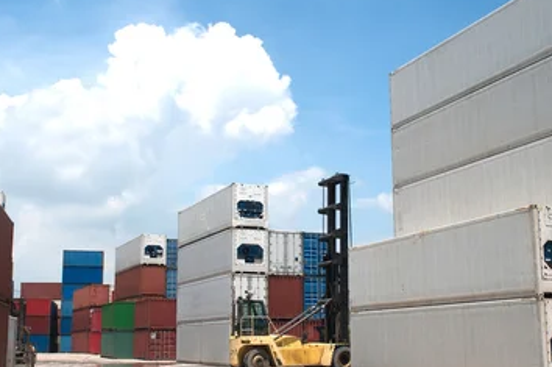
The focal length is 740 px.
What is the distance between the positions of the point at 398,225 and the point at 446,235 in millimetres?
5121

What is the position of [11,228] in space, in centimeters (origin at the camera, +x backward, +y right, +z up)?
(-2304, -829, -142)

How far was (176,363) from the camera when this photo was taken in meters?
45.5

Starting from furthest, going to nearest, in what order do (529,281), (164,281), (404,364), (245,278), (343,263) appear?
(164,281)
(245,278)
(343,263)
(404,364)
(529,281)

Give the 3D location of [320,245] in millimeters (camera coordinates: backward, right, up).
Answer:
(-41865, 2535, -3566)

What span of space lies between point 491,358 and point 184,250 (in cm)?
2790

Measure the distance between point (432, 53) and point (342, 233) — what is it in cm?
800

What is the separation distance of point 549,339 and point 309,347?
12.2 m

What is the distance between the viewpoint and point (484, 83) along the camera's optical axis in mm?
23848

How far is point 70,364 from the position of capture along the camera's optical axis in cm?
4587

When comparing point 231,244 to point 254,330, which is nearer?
point 254,330

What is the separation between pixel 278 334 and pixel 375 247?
7.55 metres

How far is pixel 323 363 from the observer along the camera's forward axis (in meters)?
29.3

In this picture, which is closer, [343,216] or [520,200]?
[520,200]

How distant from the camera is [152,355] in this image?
5049 cm

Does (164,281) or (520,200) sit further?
(164,281)

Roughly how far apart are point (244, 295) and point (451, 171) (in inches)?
630

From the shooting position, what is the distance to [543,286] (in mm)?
18989

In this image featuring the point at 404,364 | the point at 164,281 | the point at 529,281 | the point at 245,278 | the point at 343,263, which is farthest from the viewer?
the point at 164,281

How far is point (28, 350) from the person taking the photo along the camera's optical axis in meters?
39.1

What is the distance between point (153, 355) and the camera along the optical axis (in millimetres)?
50454

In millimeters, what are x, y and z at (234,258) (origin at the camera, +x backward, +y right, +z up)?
(-37919, -2134, -3875)

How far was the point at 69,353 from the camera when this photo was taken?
79.4 meters
